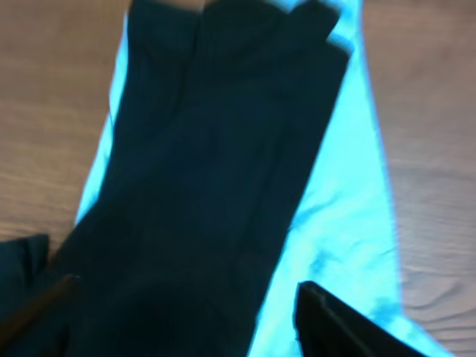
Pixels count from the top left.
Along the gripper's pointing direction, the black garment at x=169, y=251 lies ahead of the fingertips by 13 cm.
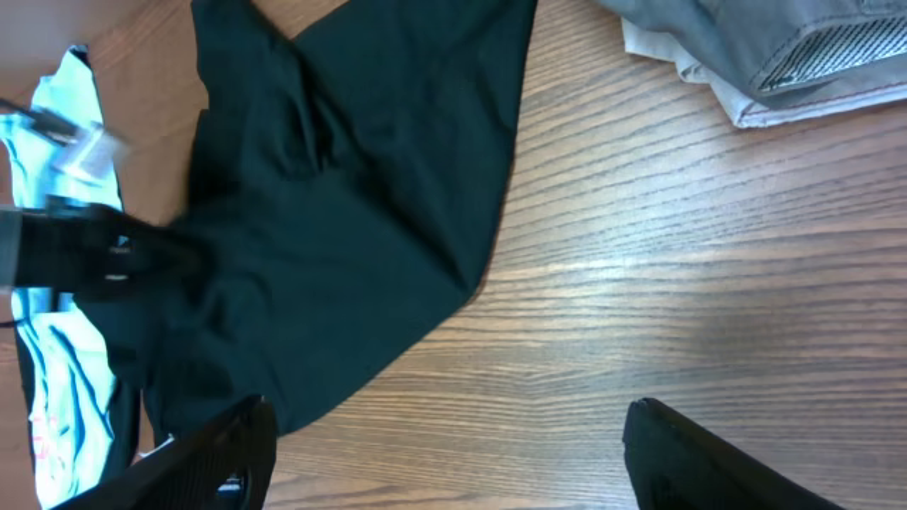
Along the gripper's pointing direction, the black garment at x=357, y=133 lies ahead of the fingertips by 32 cm.
